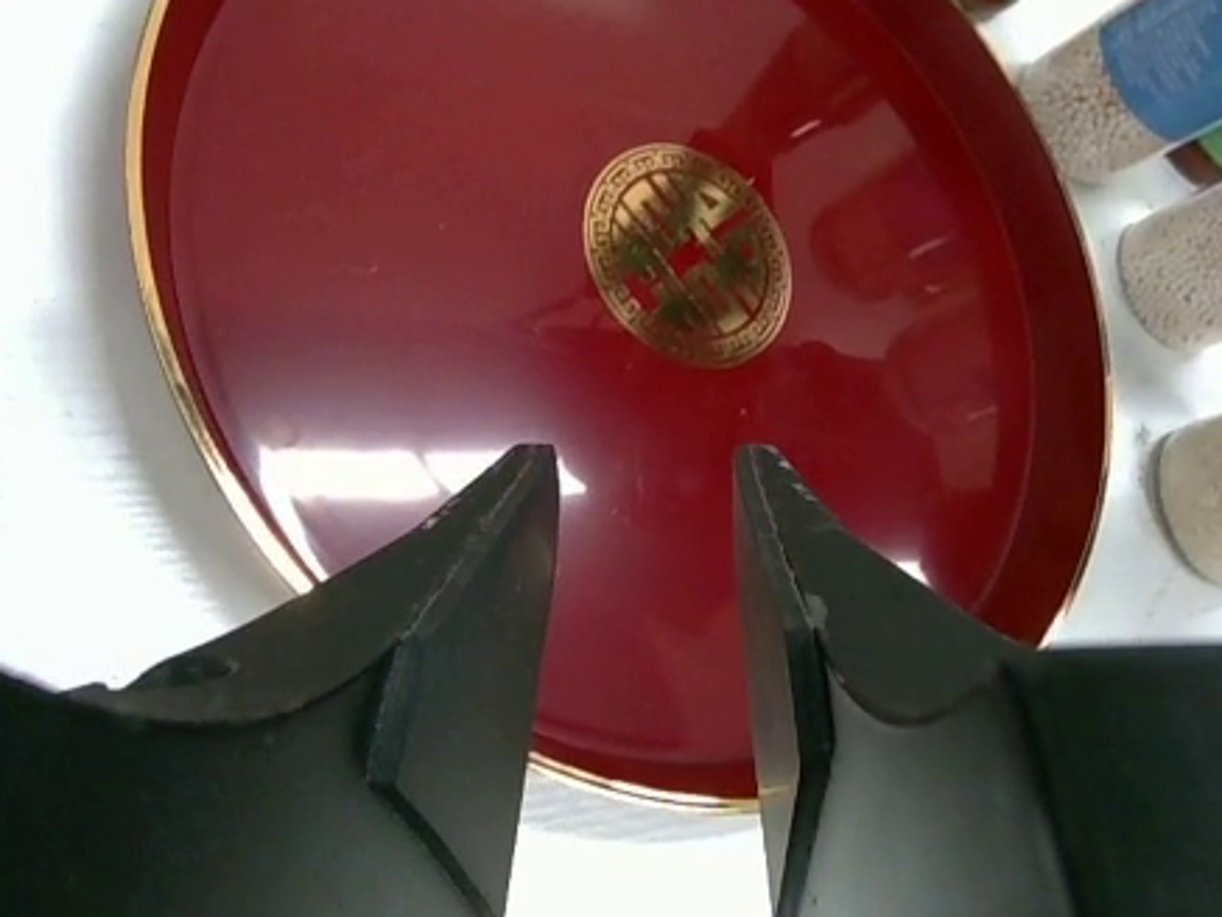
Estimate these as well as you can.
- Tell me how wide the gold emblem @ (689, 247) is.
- 2.8 inches
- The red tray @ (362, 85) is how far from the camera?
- 11.2 inches
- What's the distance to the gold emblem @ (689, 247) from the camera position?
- 12.7 inches
